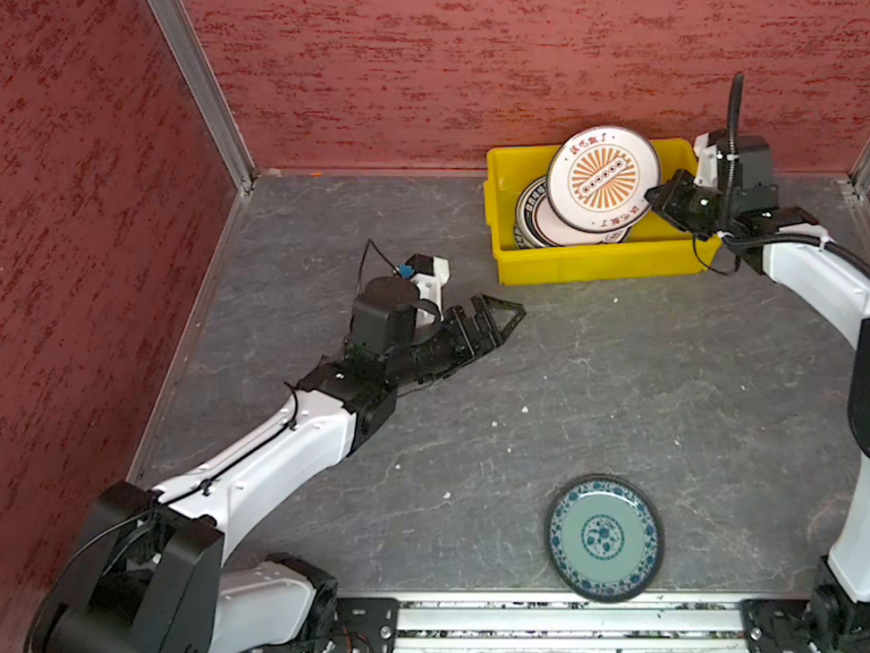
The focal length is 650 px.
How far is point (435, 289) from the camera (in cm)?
78.6
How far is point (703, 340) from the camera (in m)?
1.02
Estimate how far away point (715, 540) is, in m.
0.83
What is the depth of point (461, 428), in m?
0.92
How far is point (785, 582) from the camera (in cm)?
79.8
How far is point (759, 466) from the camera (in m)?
0.90
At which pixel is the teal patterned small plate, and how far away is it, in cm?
(605, 532), 82.7 cm
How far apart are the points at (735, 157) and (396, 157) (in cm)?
71.6
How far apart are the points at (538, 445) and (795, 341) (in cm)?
44.3
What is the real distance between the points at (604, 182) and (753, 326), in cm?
33.5
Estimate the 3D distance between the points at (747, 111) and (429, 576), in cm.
90.6
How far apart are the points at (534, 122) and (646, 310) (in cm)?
39.9
